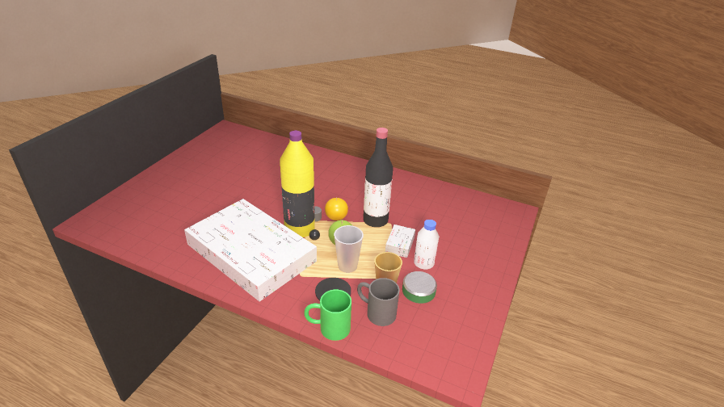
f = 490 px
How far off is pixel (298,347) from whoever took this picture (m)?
~2.12m
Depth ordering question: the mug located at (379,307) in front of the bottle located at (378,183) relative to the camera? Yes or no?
yes
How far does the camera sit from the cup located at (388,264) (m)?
~1.25m
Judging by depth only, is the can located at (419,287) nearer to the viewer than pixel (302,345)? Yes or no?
yes
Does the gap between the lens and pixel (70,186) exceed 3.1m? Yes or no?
no
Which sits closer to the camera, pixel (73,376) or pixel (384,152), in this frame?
pixel (384,152)
